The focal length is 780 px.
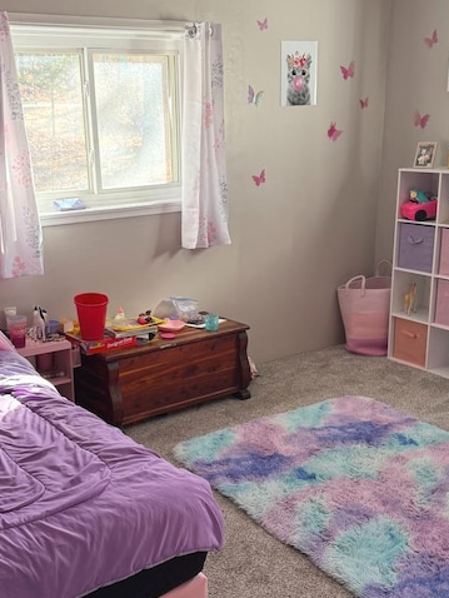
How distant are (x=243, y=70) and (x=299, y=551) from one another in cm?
305

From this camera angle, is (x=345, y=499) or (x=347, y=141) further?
(x=347, y=141)

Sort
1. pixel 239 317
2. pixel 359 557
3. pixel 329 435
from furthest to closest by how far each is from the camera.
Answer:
pixel 239 317 → pixel 329 435 → pixel 359 557

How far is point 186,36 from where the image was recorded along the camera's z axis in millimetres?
4466

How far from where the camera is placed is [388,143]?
5.65m

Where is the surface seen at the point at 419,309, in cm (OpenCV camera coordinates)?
(134, 8, 540)

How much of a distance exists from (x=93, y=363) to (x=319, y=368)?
1.69 m

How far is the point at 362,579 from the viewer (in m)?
2.81

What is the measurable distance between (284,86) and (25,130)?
1827 millimetres

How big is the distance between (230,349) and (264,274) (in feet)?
2.91

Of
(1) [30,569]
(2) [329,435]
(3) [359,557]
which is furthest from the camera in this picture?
(2) [329,435]

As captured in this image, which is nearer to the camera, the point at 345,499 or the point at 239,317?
the point at 345,499

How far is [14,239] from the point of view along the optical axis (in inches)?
156

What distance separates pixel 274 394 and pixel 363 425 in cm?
70

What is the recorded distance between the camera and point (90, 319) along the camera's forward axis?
4.10 m

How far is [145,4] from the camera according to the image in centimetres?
441

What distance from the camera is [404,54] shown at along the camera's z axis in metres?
5.43

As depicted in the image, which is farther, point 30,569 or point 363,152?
point 363,152

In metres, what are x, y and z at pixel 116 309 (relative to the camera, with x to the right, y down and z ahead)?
(-0.64, 0.06, 4.58)

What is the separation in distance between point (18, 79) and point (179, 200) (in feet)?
3.93

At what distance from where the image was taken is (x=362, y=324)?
543 cm

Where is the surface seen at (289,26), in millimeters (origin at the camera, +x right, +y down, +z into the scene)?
(410, -1722, 5032)

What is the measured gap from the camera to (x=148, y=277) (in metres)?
4.69
